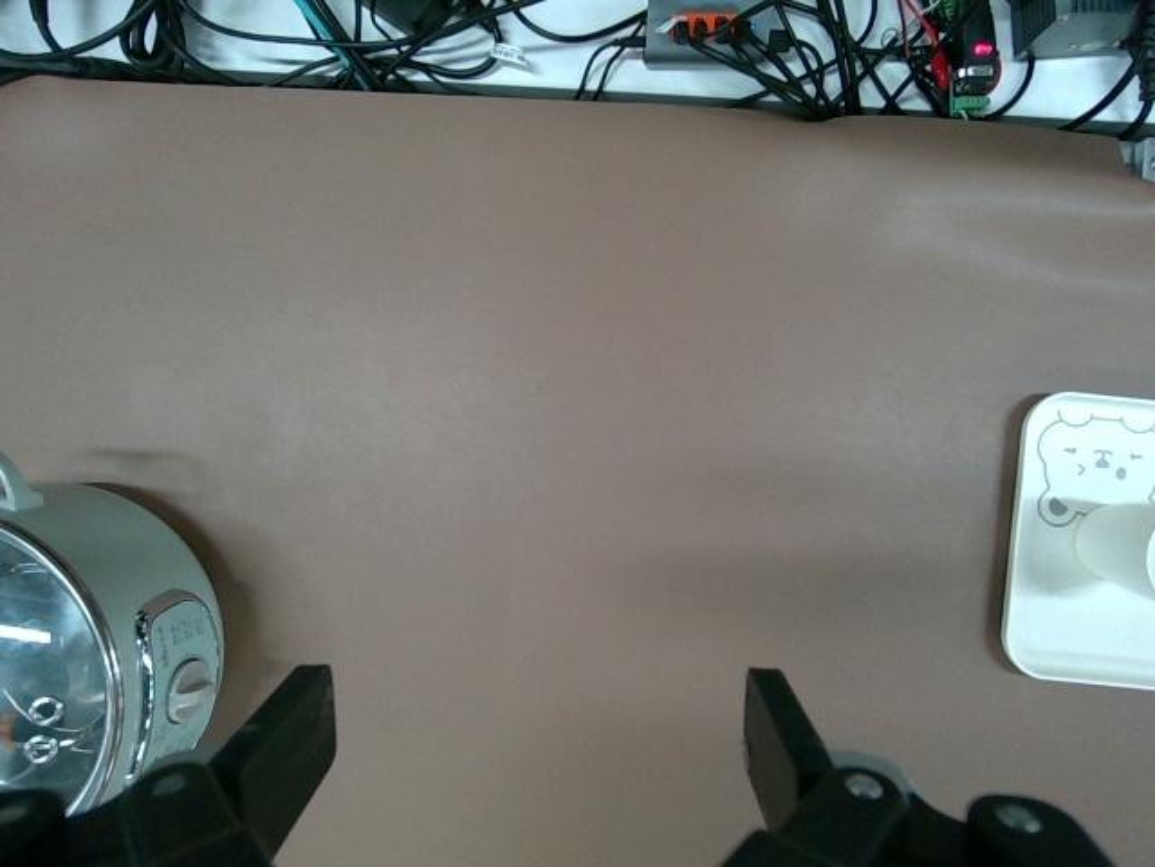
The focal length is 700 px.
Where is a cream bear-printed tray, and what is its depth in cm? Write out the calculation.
Pixel: (1076, 627)
Opposite edges: (1079, 394), (1079, 681)
Apparent size = 681 - 394 = 287 px
True size ~ 22.2 cm
Depth = focal length * true size / apparent size = 700 * 22.2 / 287 = 54.1 cm
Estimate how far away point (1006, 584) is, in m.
0.540
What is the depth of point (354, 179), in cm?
54.7
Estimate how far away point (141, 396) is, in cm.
54.6
